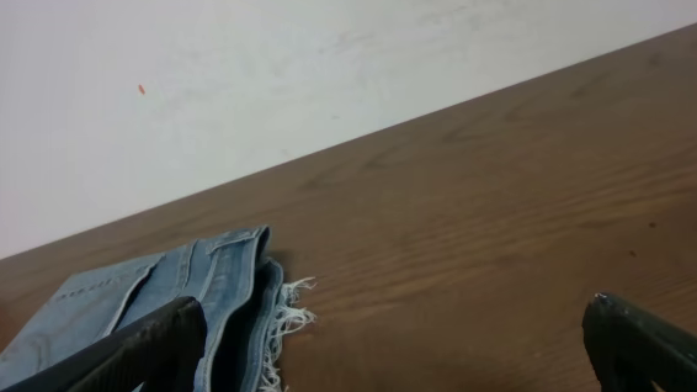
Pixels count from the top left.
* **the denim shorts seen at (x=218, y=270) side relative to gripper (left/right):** left
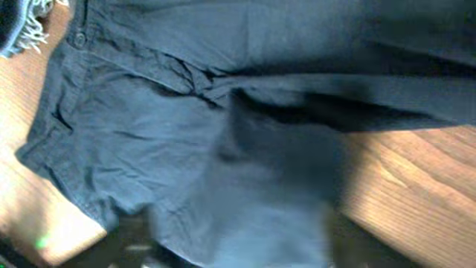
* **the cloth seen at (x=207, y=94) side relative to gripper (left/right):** left
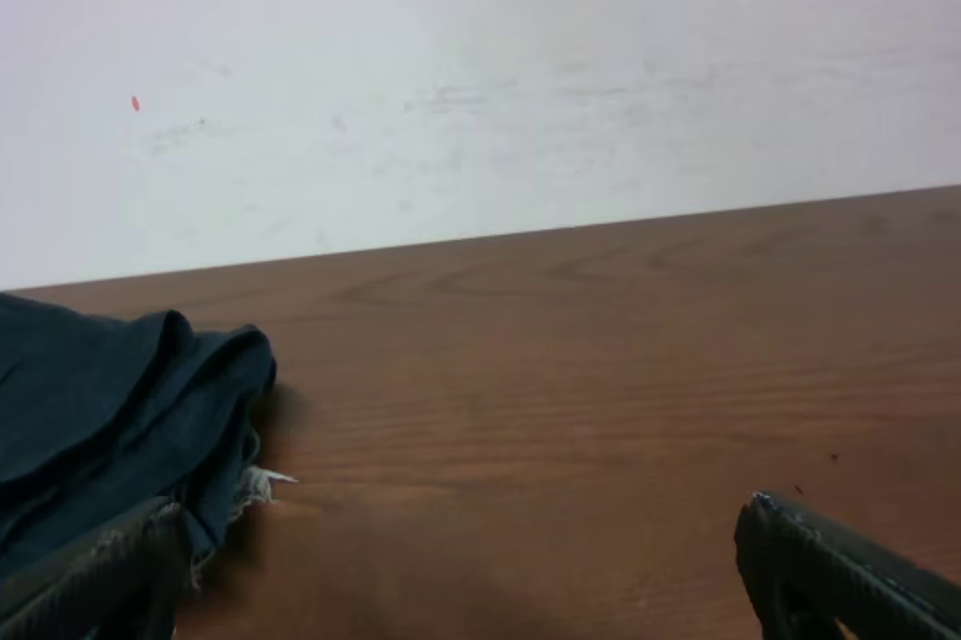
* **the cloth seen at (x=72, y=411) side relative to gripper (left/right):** left
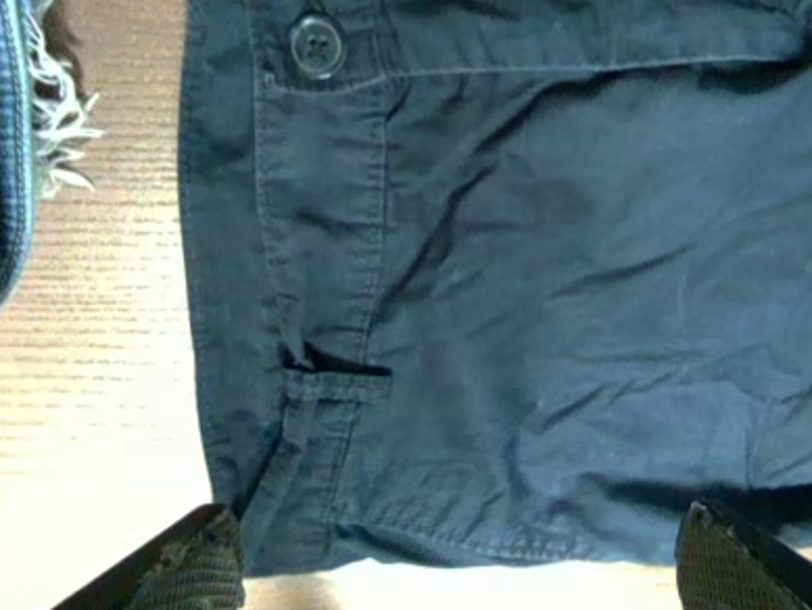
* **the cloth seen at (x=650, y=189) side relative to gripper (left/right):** right
